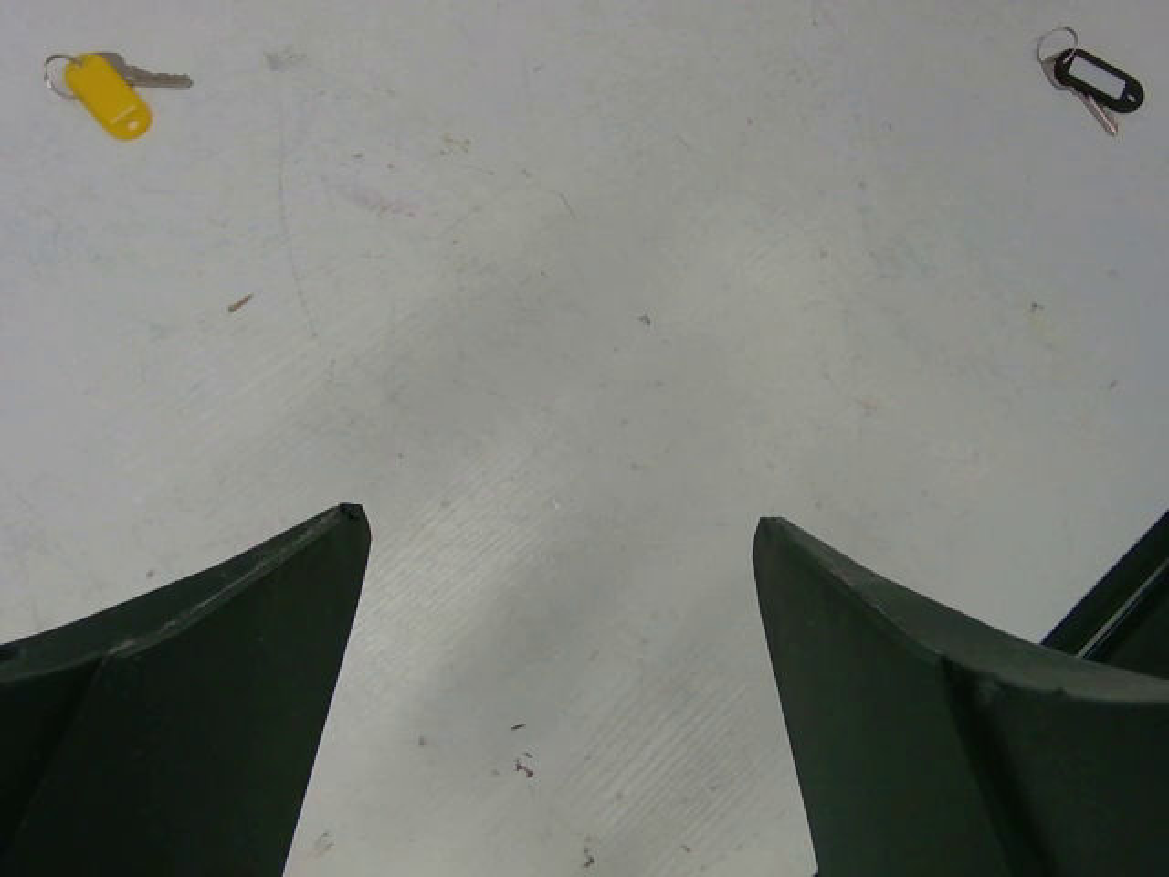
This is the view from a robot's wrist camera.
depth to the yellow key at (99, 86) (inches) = 13.3
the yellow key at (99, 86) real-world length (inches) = 1.9
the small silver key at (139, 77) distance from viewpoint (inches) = 13.6
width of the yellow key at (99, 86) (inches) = 0.9
